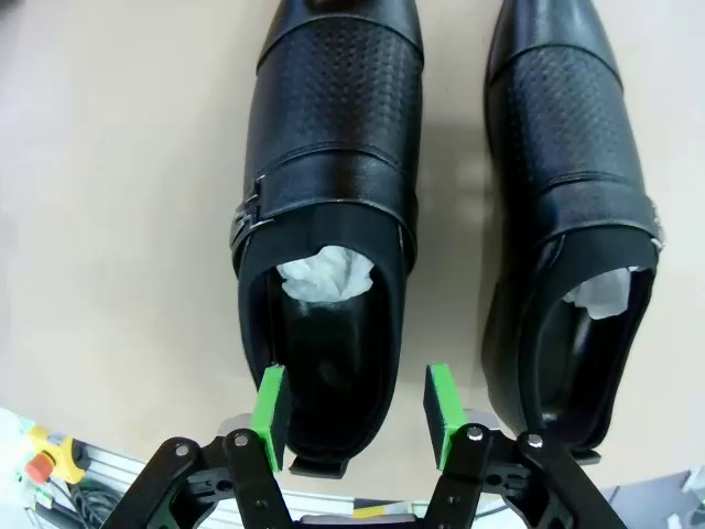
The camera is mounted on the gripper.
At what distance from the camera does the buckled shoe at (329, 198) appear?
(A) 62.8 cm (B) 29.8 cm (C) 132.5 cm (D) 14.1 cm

D

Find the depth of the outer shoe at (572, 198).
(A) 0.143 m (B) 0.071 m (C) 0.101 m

A

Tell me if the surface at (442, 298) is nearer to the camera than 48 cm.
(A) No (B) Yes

B

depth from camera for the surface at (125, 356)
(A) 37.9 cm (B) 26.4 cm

B

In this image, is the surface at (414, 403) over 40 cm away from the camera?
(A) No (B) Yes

A

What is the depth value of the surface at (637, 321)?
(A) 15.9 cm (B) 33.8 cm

A

